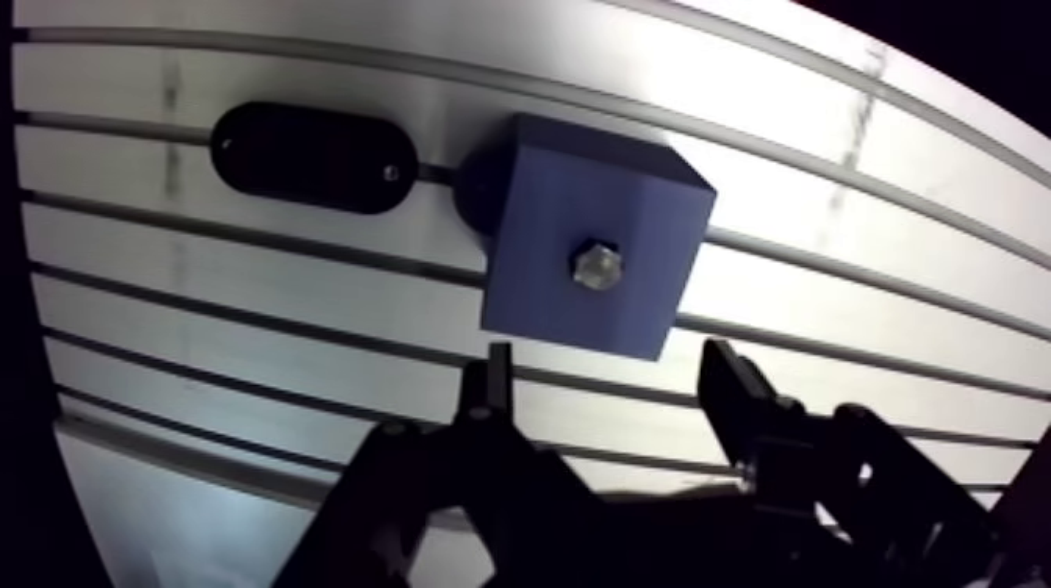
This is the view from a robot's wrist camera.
The distance from the camera to the black oblong holder is 25.9 centimetres.
The true width of the bolt is 1.7 centimetres.
The straight-line distance between the blue block at (626, 196) and the black oblong holder at (313, 154) is 14.3 centimetres.
